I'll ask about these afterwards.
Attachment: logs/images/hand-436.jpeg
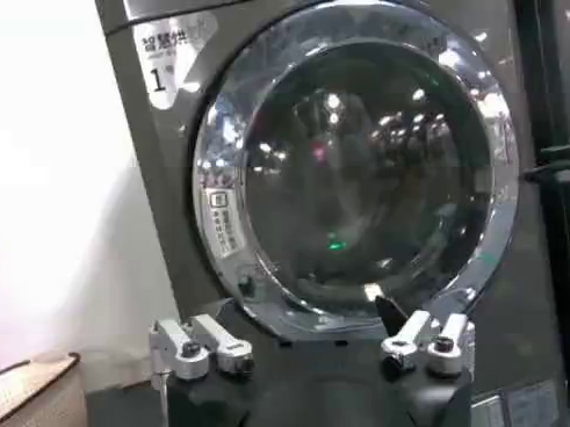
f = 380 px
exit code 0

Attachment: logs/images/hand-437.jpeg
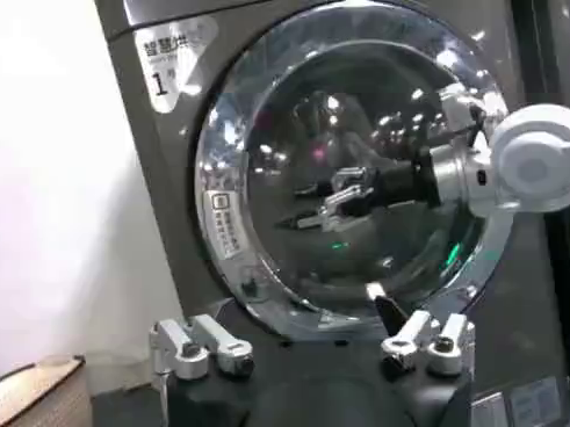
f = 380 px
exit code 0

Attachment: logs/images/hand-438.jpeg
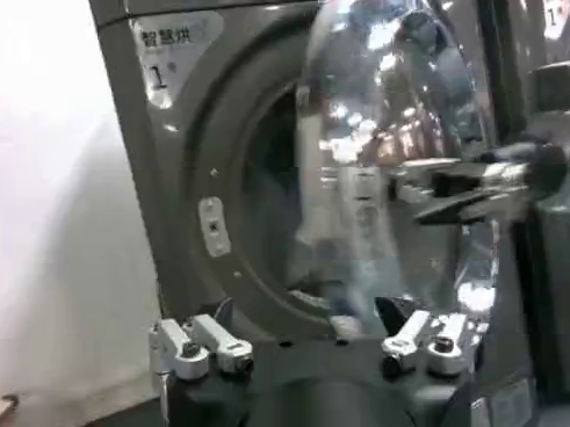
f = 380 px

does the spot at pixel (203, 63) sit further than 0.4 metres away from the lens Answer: yes
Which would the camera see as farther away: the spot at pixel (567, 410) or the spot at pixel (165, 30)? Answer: the spot at pixel (567, 410)
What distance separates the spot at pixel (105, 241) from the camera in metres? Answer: approx. 1.199 metres
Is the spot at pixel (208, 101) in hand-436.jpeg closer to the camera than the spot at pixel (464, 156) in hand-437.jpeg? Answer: no
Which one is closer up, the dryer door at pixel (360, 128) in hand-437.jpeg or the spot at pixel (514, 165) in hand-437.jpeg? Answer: the spot at pixel (514, 165) in hand-437.jpeg
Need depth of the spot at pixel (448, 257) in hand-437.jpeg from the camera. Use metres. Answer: approx. 0.667 metres
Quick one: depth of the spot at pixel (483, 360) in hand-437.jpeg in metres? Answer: approx. 0.702 metres
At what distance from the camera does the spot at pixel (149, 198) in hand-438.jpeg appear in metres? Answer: approx. 0.540 metres
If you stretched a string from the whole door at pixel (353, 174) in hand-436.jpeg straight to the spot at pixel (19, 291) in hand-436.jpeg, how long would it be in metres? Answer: approx. 1.238 metres
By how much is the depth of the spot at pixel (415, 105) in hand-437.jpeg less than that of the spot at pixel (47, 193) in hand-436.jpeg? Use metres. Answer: 0.635 metres
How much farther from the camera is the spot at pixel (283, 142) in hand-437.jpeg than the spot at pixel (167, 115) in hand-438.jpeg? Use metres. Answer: 0.086 metres
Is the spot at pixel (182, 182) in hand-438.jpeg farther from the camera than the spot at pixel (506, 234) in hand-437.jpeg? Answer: no
